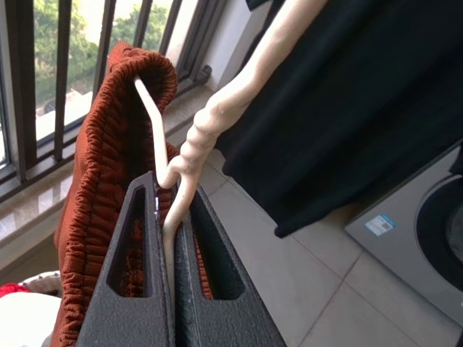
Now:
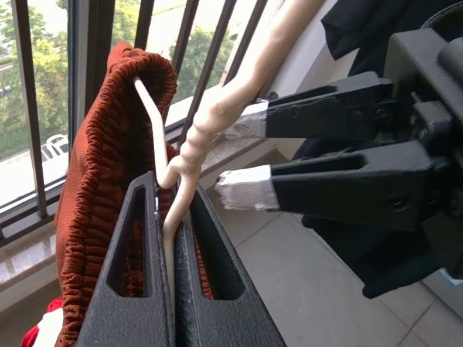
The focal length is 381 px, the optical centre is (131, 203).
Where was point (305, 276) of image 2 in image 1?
[247, 241]
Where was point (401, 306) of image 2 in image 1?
[333, 260]
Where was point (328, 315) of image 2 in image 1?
[270, 275]
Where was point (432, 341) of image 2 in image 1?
[361, 288]
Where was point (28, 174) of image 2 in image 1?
out of view
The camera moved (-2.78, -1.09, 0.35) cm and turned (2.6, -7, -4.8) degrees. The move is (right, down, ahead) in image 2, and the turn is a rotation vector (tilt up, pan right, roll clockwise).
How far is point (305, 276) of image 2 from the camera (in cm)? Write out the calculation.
Same point in image 1: (247, 241)
Lens distortion: small
Without the rotation = (247, 241) rotated by (-2.6, 7, 4.8) degrees = (296, 273)
Disparity in x = 296 - 305 = -9 px, too small to triangulate
Estimated depth ≈ 128.1 cm
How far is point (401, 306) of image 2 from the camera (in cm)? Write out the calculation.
Same point in image 1: (333, 260)
Lens distortion: small
Without the rotation = (333, 260) rotated by (-2.6, 7, 4.8) degrees = (392, 303)
Disparity in x = 392 - 401 = -9 px, too small to triangulate
Estimated depth ≈ 130.9 cm
